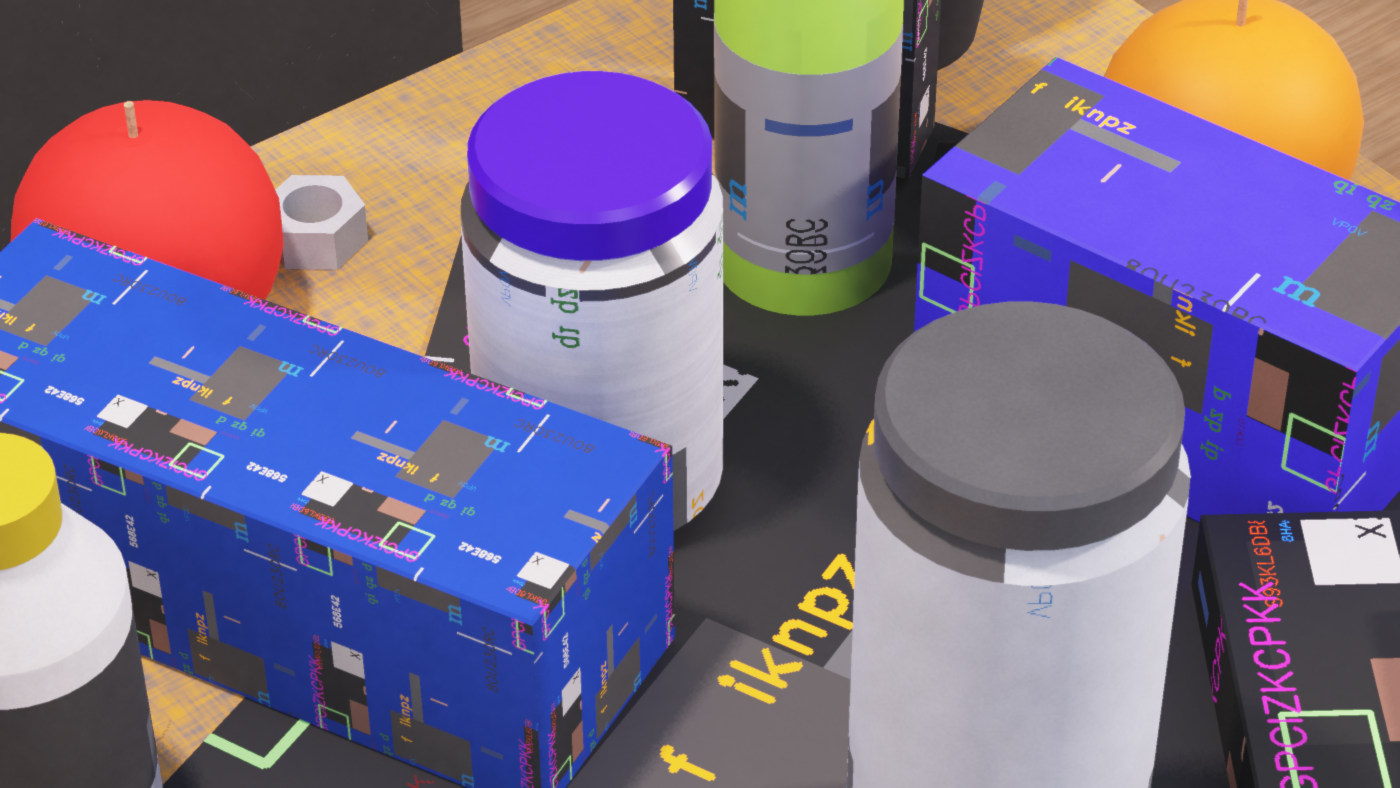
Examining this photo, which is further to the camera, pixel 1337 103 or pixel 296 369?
pixel 1337 103

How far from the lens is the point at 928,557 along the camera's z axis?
67.4 centimetres

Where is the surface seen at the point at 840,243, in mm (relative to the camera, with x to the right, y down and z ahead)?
(38, -41, 915)

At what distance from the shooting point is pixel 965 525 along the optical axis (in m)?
0.665

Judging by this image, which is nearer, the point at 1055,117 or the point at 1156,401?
the point at 1156,401

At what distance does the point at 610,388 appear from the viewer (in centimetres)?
81.8

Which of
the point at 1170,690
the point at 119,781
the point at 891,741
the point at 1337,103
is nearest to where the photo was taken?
the point at 891,741

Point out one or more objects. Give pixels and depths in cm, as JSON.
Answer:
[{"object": "nut", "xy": [331, 219], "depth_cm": 94.2}]

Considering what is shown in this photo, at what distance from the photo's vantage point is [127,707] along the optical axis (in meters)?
0.760

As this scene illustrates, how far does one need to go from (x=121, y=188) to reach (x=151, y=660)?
0.126 m

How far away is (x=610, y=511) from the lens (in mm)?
777

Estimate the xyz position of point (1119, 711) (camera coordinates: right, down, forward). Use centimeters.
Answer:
(8.8, 6.6, 70.3)

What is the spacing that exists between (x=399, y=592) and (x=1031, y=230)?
0.192m

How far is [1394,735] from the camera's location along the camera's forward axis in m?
0.779

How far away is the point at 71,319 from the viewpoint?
82.8 cm

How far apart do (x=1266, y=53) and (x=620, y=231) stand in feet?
0.707

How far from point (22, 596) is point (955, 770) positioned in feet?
0.670

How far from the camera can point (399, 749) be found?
2.646 feet
